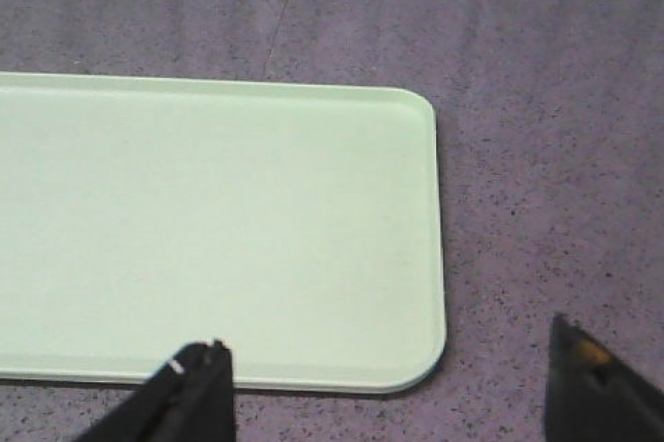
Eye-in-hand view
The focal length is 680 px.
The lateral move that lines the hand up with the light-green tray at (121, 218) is sixteen centimetres left.
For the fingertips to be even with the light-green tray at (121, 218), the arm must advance twenty-nine centimetres.
